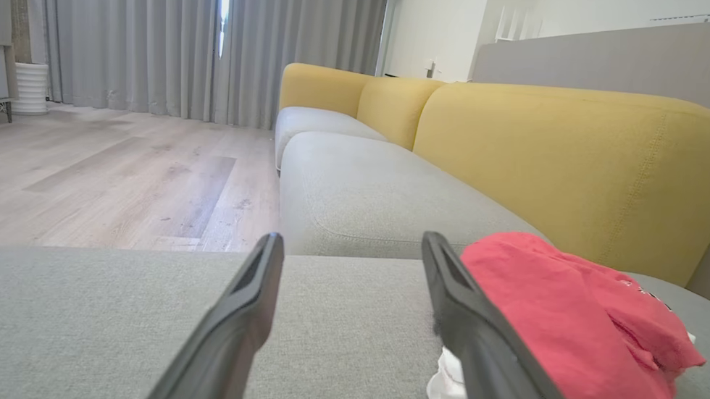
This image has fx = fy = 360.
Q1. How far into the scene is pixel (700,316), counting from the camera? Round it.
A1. 46 cm.

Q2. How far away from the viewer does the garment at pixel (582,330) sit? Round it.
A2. 22 cm.

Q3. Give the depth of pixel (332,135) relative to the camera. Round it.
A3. 151 cm.

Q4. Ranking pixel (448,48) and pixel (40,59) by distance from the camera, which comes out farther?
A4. Pixel (40,59).

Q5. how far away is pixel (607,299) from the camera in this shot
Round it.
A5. 26 cm.

